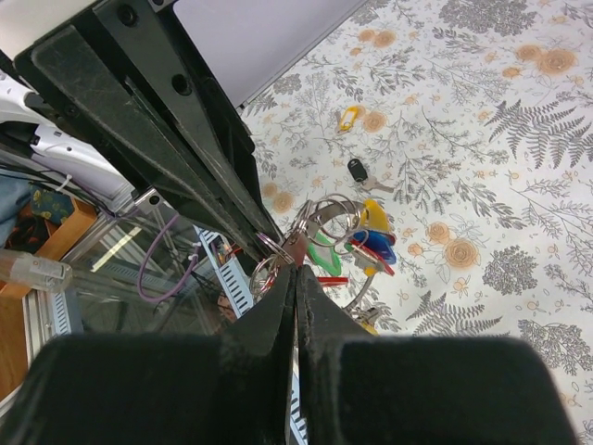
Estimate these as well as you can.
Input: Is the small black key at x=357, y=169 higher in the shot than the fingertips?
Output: Yes.
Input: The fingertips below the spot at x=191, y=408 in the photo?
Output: No.
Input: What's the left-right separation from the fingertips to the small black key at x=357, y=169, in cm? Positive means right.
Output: +9.0
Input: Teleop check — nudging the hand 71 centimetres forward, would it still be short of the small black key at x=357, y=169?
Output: No.
